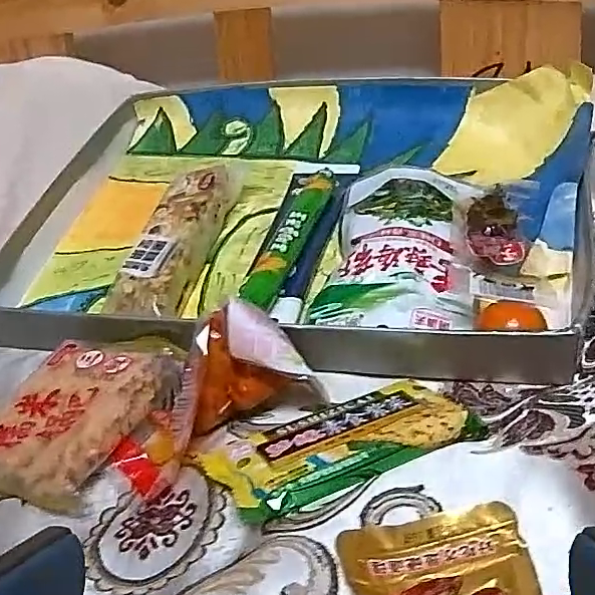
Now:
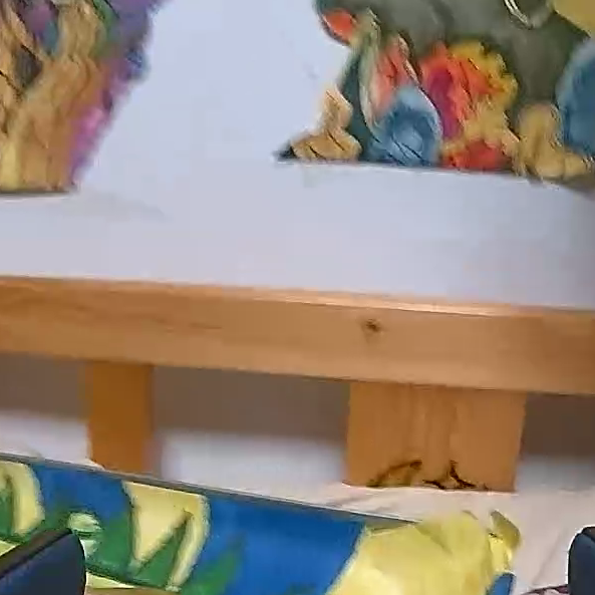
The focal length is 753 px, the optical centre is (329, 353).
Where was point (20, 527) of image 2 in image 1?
[180, 144]
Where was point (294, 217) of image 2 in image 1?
out of view
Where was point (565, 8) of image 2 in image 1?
out of view
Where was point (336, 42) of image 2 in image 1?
out of view
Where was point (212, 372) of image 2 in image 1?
[321, 11]
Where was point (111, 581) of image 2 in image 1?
[270, 160]
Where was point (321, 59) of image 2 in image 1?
out of view
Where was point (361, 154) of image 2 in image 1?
out of view
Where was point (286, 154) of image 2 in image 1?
out of view
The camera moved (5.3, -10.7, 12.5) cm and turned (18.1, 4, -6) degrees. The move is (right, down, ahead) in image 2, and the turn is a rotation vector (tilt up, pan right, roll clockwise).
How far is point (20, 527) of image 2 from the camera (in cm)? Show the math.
Same point in image 1: (180, 144)
Lens distortion: too large to triangulate
Depth ≈ 45.1 cm
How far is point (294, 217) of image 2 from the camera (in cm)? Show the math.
Same point in image 1: out of view, so can't triangulate
Depth ≈ 54.5 cm
